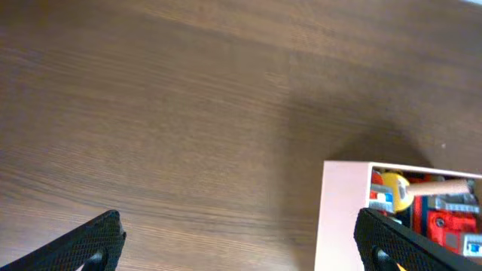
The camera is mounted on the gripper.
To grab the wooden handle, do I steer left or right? Right.
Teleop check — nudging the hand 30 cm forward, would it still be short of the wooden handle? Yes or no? No.
